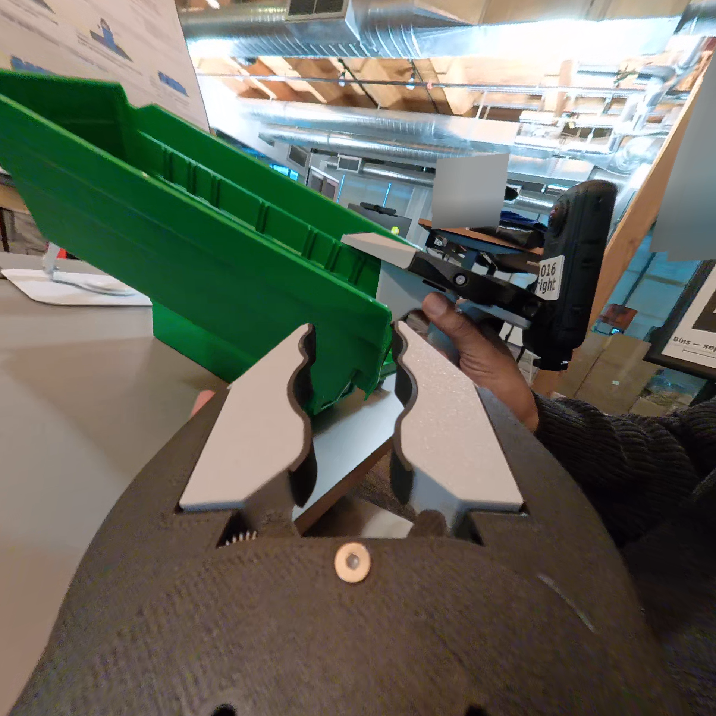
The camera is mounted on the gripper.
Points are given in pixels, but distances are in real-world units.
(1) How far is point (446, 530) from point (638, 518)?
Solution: about 32.3 centimeters
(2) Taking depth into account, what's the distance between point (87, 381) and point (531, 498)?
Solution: about 38.0 centimeters
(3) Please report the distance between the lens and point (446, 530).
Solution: about 6.0 centimeters
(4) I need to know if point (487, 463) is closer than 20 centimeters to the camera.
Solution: yes
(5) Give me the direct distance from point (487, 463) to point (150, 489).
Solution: about 7.6 centimeters
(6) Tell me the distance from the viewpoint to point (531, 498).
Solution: about 6.4 centimeters
